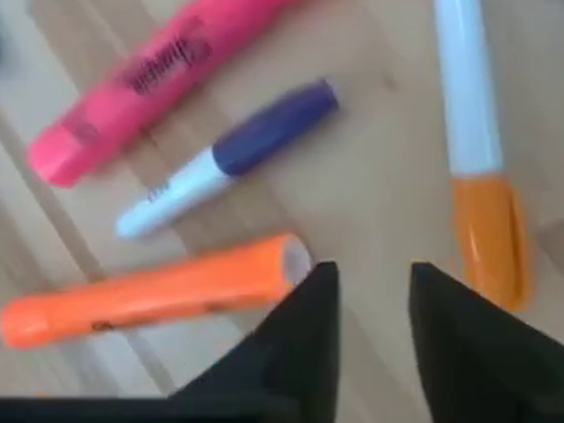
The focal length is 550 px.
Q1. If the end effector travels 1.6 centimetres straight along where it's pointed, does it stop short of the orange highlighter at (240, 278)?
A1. yes

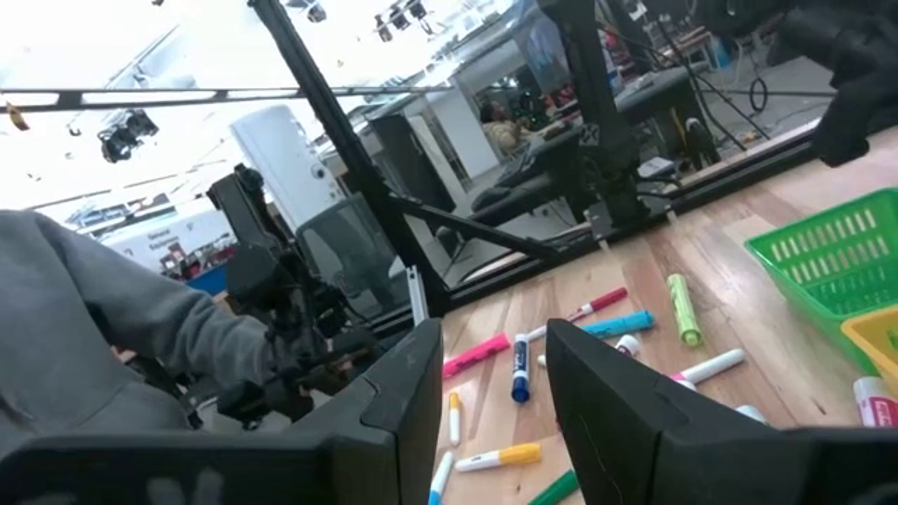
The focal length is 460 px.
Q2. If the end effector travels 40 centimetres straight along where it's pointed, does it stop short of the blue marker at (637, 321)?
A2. no

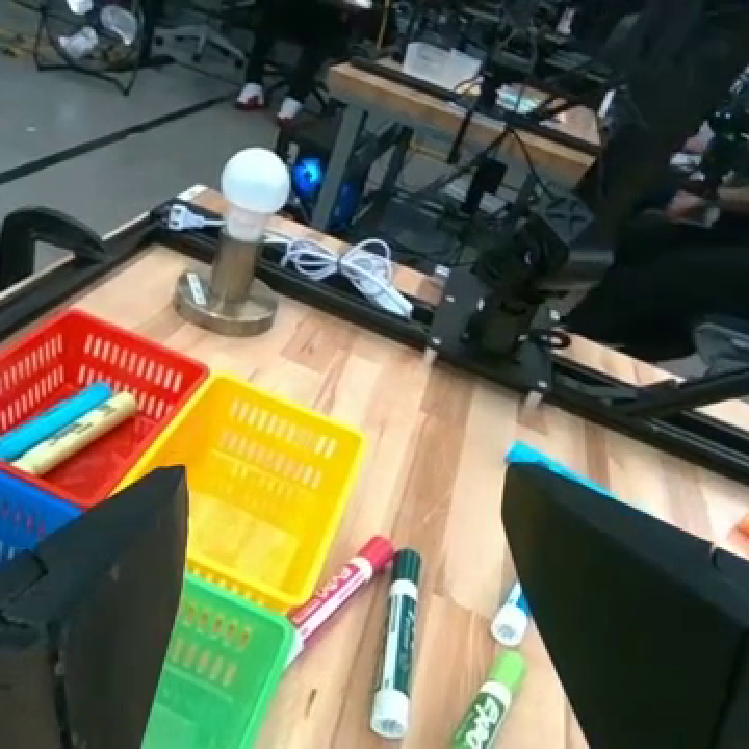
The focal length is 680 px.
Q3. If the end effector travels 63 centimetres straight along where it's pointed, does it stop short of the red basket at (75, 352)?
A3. no

